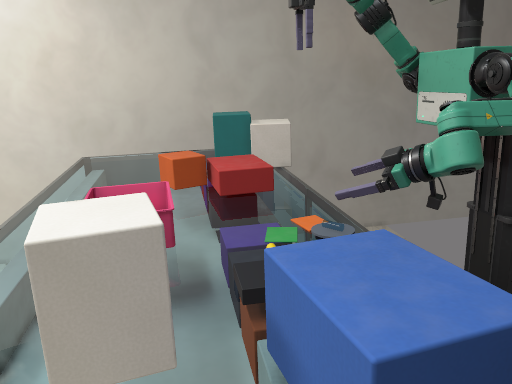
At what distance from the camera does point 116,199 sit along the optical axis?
0.748 meters

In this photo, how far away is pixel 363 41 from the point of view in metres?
3.417

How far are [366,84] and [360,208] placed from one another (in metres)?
1.046

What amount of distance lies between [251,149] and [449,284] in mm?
1685

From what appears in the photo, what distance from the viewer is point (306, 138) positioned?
3521mm

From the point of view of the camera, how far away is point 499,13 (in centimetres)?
357.2

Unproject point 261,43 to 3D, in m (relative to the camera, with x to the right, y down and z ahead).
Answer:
(0.042, -1.123, 3.275)

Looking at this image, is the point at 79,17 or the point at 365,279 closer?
the point at 365,279

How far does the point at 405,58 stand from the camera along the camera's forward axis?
1.354m

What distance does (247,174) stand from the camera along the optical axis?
1679 millimetres

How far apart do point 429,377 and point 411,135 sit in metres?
3.527

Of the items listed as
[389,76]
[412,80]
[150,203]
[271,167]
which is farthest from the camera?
[389,76]

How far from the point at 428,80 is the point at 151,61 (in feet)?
7.742

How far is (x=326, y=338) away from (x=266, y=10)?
10.271 ft

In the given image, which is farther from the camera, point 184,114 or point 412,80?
point 184,114

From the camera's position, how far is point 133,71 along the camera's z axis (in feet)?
10.347

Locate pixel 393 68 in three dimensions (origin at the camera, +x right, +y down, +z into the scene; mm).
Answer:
(1116, -1002, 3516)

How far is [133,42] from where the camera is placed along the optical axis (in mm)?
3107

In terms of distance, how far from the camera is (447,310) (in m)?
0.473

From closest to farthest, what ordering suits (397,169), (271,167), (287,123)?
(397,169) → (271,167) → (287,123)

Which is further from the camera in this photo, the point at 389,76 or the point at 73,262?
the point at 389,76

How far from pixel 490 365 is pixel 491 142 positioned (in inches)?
40.13

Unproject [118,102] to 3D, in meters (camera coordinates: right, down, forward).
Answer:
(-1.011, -0.658, 3.186)
